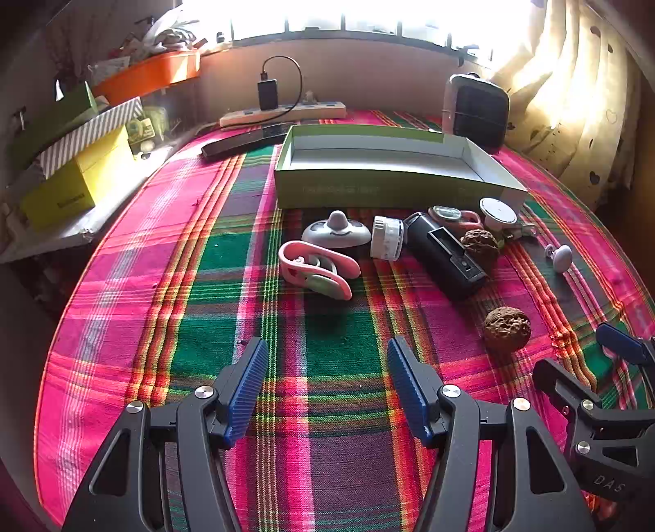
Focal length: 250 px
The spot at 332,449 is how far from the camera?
9 centimetres
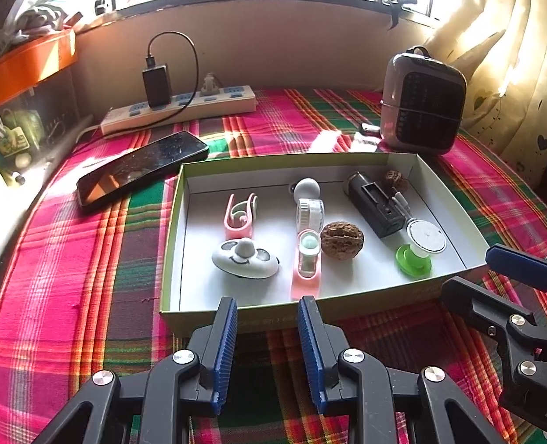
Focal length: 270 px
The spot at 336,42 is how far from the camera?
47 centimetres
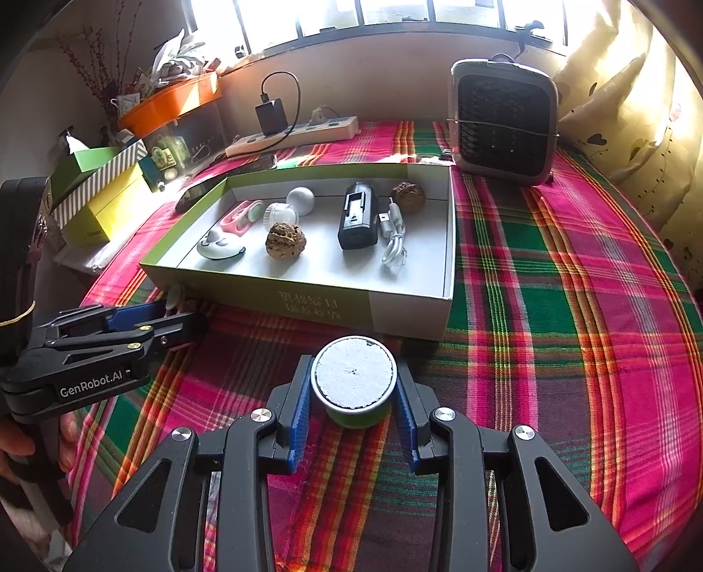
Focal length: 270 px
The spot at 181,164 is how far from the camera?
48 centimetres
